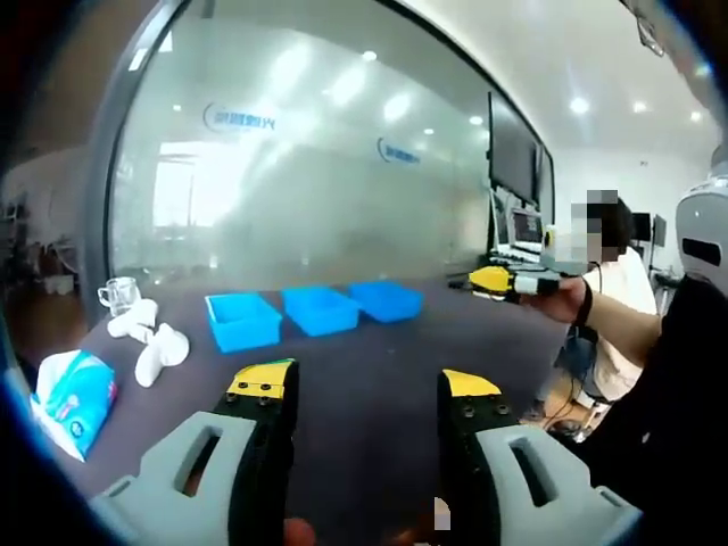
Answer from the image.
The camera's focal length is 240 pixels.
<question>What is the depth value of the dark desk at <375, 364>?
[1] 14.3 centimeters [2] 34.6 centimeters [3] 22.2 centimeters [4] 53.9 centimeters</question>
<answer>2</answer>
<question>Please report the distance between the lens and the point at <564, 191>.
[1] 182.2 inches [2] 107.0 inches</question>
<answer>2</answer>
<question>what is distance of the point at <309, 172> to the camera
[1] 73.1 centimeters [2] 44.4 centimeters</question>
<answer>1</answer>
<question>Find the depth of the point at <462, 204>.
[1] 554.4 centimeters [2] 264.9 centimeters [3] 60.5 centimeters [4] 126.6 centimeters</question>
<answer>4</answer>
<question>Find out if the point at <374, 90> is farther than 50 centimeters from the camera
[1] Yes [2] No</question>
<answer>1</answer>
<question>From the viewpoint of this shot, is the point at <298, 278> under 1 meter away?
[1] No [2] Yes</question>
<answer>2</answer>
